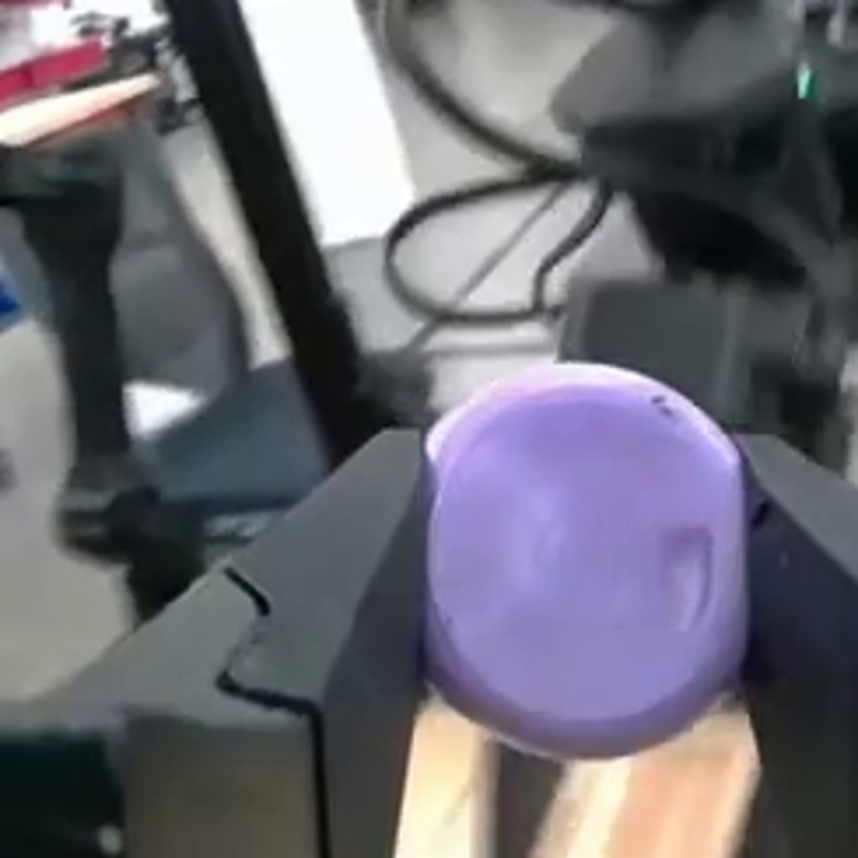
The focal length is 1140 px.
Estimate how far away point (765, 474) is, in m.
0.093
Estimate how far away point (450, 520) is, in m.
0.093
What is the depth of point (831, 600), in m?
0.077
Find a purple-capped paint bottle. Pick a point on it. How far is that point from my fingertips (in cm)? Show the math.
Where the fingertips would meet: at (580, 478), depth ≈ 10.9 cm
Purple-capped paint bottle: at (583, 551), depth ≈ 9.2 cm
Forward = object depth - fingertip depth = 9.2 - 10.9 = -1.7 cm
Right of the fingertips ≈ -0.1 cm
Down from the fingertips ≈ 0.3 cm
Distance = √(forward² + right² + down²) = √((-1.7)² + (-0.1)² + 0.3²) = 1.7 cm
